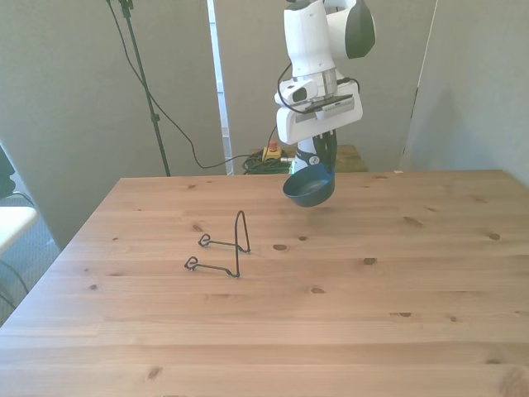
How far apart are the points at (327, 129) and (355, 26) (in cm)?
20.4
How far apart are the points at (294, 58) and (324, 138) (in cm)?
17.7
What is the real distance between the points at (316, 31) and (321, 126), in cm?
18.2
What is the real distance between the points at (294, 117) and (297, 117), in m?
0.009
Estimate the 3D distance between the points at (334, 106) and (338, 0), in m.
0.283
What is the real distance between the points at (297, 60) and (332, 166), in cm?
24.1
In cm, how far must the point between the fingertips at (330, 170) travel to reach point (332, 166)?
1.6
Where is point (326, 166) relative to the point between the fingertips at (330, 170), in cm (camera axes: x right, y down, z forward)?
-1.2, -0.8, -1.2
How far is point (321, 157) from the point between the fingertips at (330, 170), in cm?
4.1
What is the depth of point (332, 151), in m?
0.727
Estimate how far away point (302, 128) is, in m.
0.672
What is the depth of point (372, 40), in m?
0.664
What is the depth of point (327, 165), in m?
0.732
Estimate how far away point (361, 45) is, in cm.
65.8
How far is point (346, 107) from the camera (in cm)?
69.9
